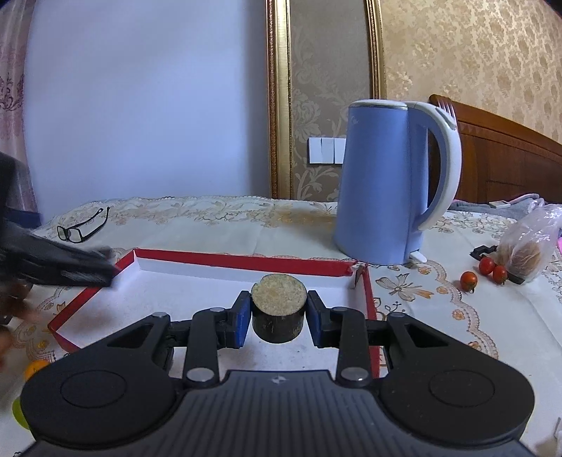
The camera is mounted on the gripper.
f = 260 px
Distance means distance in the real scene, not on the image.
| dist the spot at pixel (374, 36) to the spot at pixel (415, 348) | 994 millimeters |
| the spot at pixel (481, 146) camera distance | 803 millimeters |
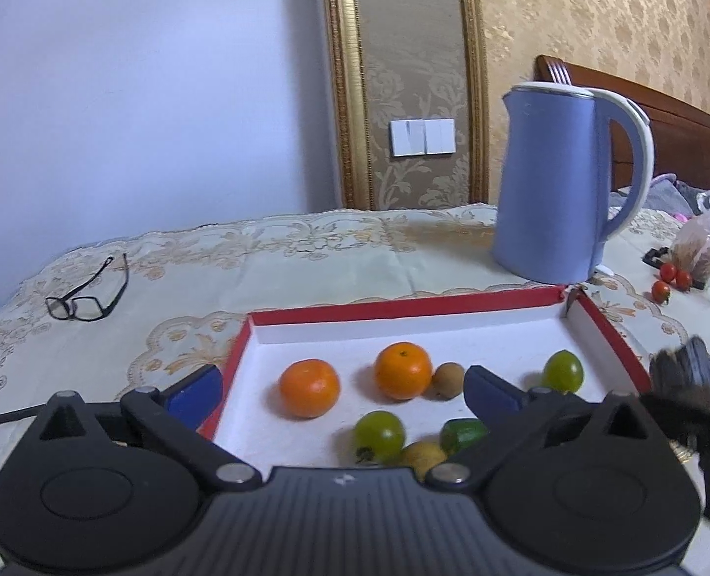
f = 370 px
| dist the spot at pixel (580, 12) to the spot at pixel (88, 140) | 1559 millimeters |
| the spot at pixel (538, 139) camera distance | 340 millimeters |
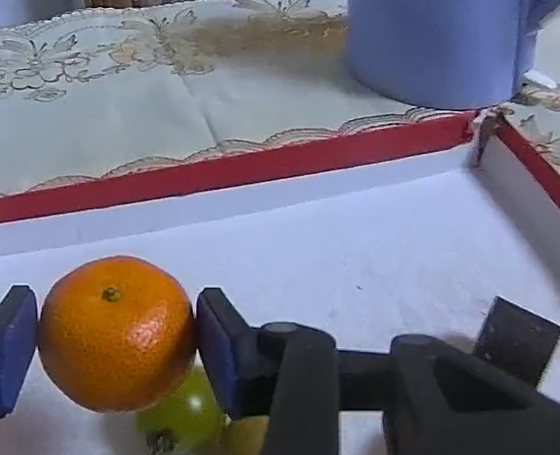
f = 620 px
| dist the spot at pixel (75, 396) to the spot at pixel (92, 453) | 92 millimeters |
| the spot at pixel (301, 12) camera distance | 573 millimeters |
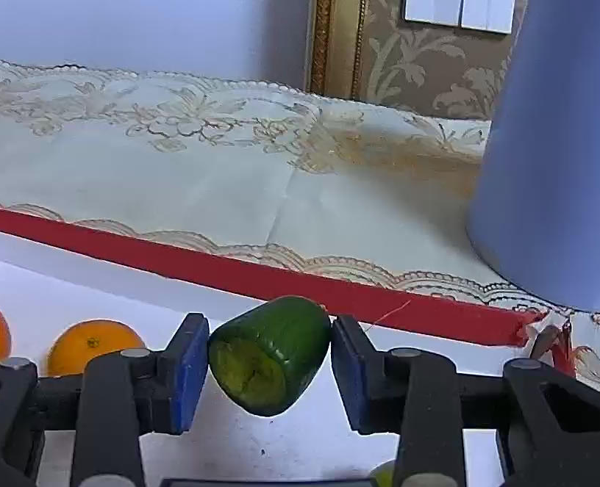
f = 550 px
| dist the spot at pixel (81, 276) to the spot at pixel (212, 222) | 98 millimeters |
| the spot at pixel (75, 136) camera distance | 433 millimeters |
